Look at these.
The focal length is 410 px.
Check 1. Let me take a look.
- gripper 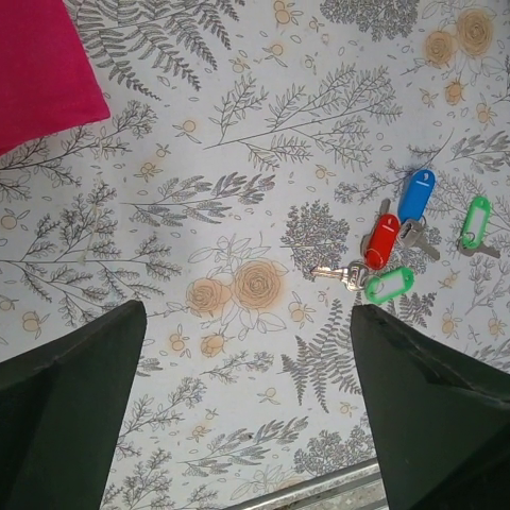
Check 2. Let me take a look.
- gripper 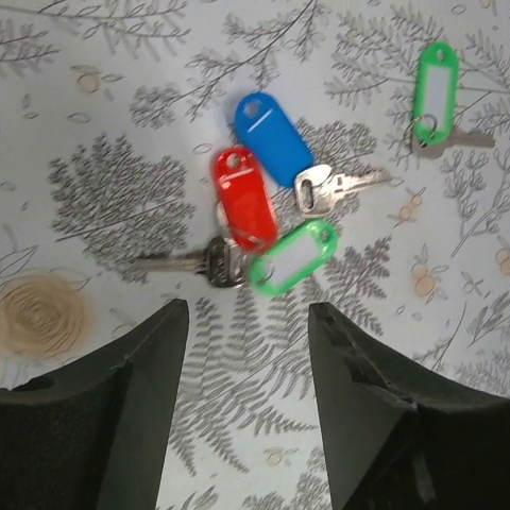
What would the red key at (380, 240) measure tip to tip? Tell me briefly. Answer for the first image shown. About 50 mm.
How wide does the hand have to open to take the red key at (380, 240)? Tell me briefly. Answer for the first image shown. My estimate is 23 mm.
